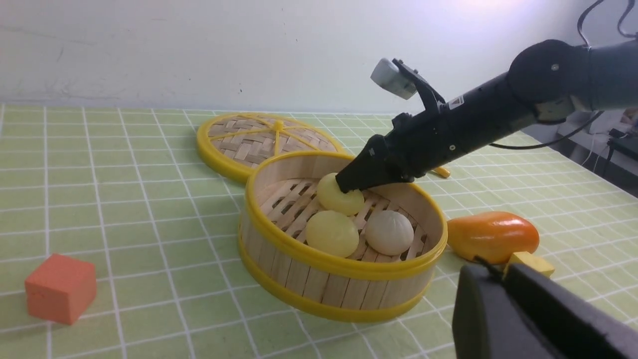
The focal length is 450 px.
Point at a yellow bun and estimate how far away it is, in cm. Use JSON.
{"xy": [337, 201], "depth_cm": 51.4}
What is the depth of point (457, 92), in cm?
105.9
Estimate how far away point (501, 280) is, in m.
0.104
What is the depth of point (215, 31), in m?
0.703
